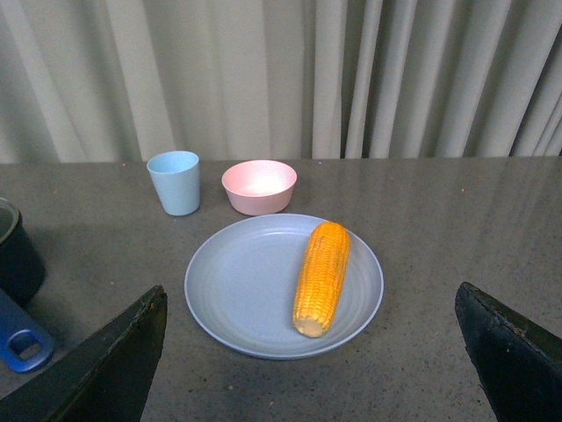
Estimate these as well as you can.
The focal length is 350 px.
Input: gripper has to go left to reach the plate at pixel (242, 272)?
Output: Yes.
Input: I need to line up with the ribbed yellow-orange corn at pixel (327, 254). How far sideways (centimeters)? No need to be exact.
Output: 4 cm right.
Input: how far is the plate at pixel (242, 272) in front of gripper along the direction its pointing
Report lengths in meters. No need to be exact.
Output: 0.27 m.
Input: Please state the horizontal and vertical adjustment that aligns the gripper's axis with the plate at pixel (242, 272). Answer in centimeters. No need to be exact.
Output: 6 cm left, then 21 cm down.
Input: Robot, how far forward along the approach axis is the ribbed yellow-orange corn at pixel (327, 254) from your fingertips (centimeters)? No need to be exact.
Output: 24 cm.
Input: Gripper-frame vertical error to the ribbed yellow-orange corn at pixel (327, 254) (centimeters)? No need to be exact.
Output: 17 cm down.
